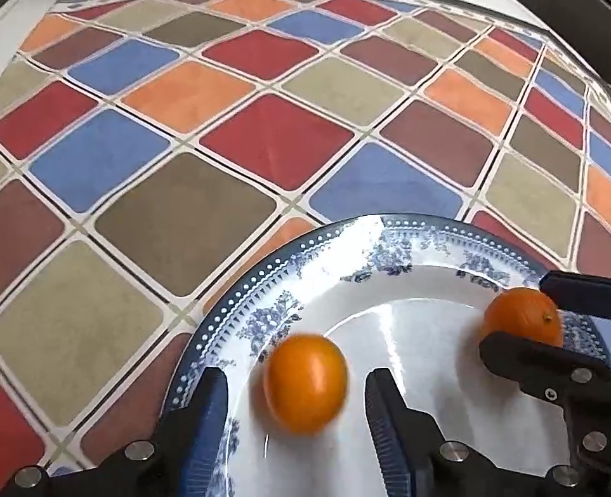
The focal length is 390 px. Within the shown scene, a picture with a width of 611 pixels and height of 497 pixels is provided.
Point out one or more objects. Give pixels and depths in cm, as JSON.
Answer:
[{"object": "plate", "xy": [236, 306], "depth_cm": 14.7}, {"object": "small orange", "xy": [306, 383], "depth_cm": 11.9}]

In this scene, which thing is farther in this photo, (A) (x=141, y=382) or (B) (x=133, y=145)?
(B) (x=133, y=145)

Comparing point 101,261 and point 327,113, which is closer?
point 101,261

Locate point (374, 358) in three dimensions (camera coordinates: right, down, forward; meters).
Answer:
(0.028, 0.044, 0.152)

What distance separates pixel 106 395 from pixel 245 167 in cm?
13.2

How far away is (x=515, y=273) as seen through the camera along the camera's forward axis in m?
0.18

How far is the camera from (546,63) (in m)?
0.39

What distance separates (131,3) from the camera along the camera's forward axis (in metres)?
0.32

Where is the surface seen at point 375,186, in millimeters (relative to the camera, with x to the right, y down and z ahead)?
(38, -34, 210)

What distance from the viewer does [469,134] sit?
25.3 centimetres

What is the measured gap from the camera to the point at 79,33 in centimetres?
28.3

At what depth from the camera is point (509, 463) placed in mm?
133

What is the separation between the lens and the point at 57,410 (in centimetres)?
12.4

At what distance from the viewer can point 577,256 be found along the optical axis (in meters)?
0.21

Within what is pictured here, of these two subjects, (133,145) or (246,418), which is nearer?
(246,418)

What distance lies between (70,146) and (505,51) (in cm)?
44.6

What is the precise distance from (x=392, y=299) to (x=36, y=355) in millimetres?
158

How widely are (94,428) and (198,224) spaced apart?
10.3 centimetres
